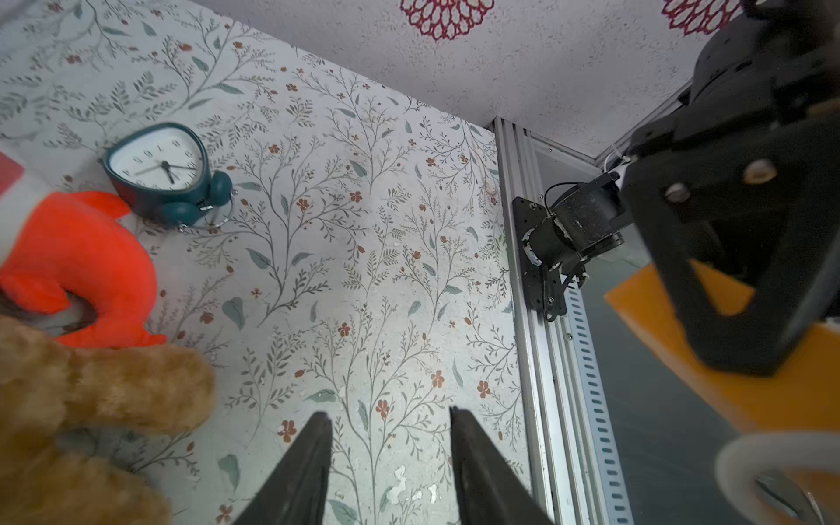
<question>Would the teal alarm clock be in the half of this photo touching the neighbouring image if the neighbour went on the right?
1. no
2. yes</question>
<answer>1. no</answer>
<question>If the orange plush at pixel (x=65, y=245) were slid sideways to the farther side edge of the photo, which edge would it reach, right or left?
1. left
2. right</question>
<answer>2. right</answer>
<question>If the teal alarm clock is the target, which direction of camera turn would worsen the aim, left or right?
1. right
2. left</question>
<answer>1. right</answer>
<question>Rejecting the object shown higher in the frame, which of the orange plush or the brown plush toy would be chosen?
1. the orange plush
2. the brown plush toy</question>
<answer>2. the brown plush toy</answer>
